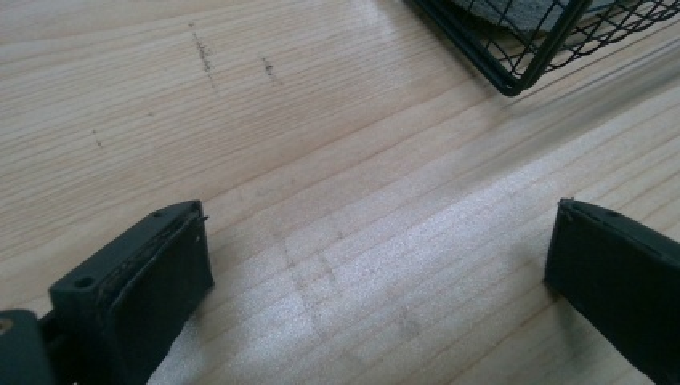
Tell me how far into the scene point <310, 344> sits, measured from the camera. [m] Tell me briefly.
Estimated at 0.089 m.

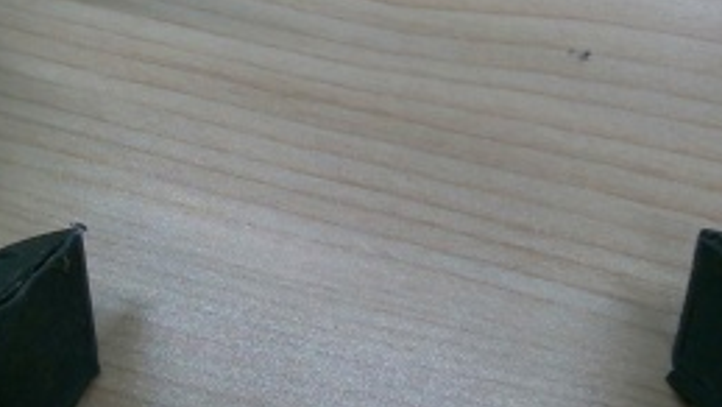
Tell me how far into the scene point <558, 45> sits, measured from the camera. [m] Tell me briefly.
Estimated at 0.128 m.

